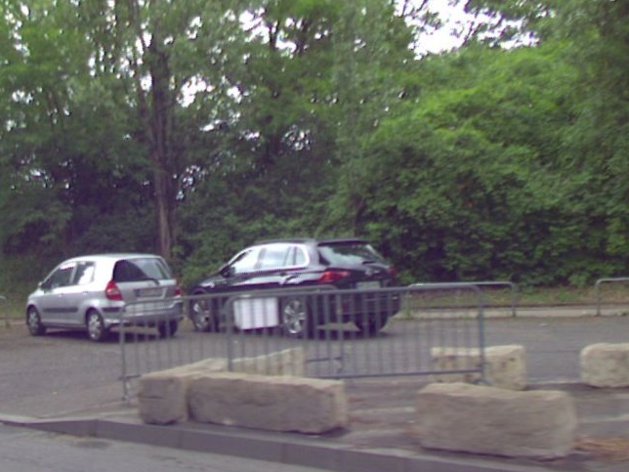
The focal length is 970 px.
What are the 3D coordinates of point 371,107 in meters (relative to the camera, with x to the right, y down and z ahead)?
(1.34, -3.19, 26.30)

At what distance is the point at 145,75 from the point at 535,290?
11.3 metres

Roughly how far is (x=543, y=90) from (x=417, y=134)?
19.2ft

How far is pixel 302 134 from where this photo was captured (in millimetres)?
30076

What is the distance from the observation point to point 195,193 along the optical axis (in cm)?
3155

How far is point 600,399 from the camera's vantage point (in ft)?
33.2

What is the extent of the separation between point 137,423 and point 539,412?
368 centimetres

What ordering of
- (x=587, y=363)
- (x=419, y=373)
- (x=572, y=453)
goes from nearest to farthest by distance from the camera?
(x=572, y=453), (x=419, y=373), (x=587, y=363)

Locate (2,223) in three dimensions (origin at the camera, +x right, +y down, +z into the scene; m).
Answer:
(-8.68, -0.39, 26.33)

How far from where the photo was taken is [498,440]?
7801mm

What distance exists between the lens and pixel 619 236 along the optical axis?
25.4 m

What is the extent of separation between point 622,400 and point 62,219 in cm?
1743

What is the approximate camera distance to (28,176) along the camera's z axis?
1141 inches

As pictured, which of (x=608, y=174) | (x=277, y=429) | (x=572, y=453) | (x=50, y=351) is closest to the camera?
(x=572, y=453)

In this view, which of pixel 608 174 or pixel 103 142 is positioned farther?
pixel 608 174

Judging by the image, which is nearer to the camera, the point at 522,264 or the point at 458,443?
the point at 458,443

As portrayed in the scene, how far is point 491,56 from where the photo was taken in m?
34.6

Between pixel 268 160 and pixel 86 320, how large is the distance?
15838mm

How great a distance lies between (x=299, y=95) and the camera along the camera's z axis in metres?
33.7

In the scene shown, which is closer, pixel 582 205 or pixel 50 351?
pixel 50 351

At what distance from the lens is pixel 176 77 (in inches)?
958

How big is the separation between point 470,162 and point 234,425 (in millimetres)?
17315

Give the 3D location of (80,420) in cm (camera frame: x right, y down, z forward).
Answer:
(-234, 183, 963)
